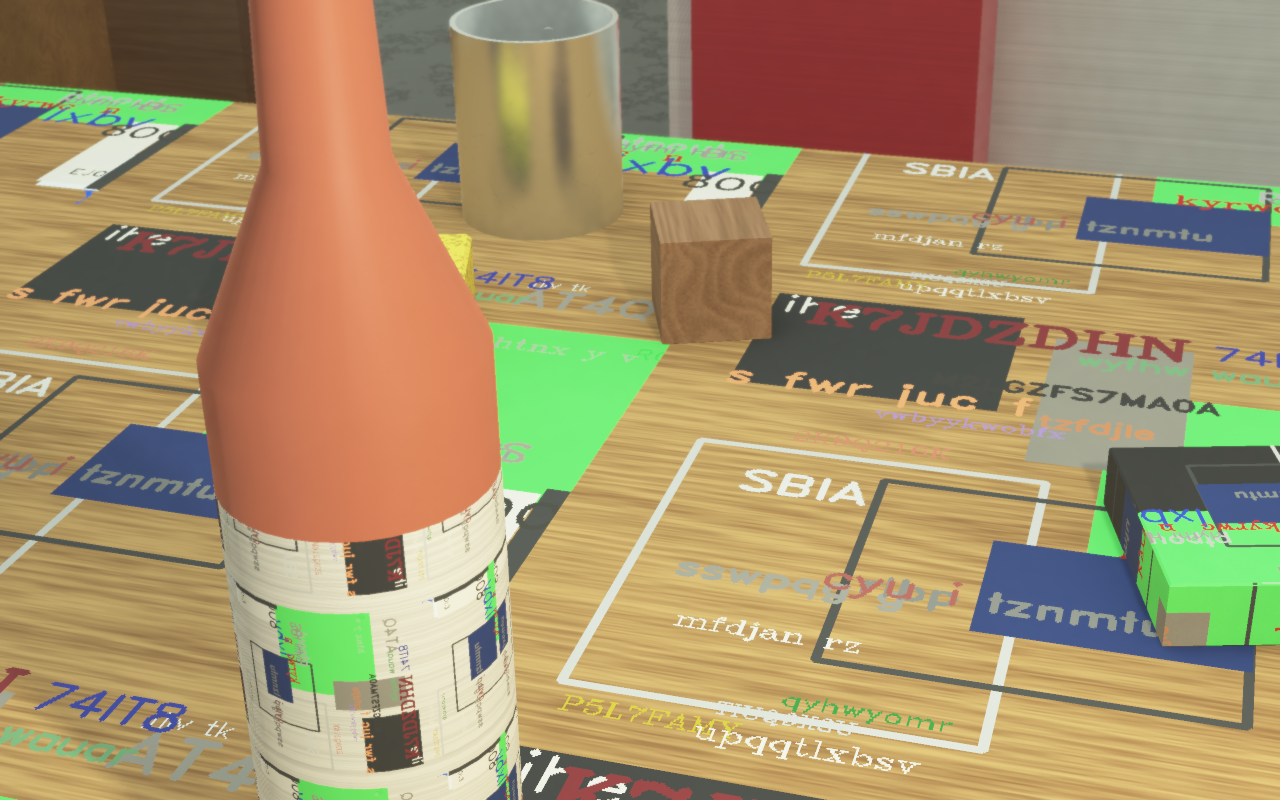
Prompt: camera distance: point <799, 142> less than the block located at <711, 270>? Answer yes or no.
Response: no

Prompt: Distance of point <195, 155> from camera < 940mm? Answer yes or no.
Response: no

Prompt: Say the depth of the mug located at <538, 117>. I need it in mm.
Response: 1006

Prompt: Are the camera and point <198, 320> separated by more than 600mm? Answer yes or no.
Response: yes

